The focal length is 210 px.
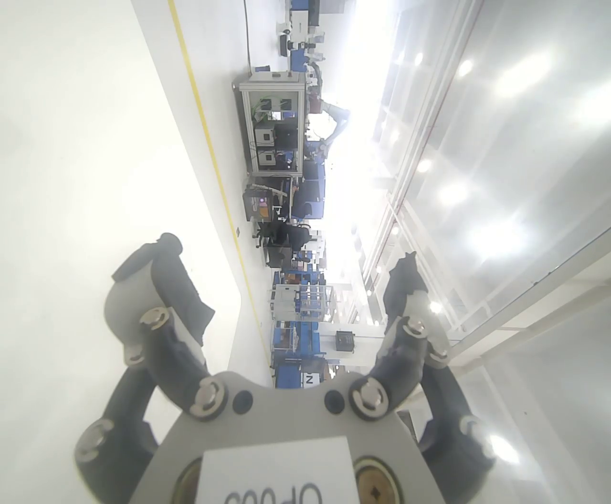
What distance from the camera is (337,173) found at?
6884mm

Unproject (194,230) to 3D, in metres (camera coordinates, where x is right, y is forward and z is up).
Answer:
(-0.251, 0.536, 0.051)

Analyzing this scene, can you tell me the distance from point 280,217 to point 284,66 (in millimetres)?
4957

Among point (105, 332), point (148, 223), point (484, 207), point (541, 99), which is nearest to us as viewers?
point (105, 332)

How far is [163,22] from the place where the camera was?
1.412 metres

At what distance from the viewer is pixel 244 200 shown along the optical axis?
3.245 meters

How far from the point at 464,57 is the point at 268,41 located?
169.53 inches

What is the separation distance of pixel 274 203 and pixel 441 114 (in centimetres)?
516.7

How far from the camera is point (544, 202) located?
3.495m

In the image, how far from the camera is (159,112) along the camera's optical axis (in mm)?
392

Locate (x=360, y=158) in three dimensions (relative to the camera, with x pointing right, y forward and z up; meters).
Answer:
(2.142, 6.866, 2.976)

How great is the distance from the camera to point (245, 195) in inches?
126.76

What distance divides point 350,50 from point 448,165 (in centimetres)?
398.2

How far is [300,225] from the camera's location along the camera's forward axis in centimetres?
455.2

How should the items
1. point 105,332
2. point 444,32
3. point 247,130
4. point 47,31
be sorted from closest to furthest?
point 47,31
point 105,332
point 247,130
point 444,32

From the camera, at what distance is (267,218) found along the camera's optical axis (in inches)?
141.14

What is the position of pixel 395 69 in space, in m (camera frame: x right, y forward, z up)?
(2.814, 5.919, 5.030)

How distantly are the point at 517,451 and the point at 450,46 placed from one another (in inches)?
325.64

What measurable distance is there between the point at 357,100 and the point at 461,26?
2.480 metres

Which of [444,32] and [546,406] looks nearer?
[546,406]

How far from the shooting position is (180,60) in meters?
1.620

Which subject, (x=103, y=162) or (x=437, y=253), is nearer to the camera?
(x=103, y=162)

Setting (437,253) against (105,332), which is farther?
(437,253)
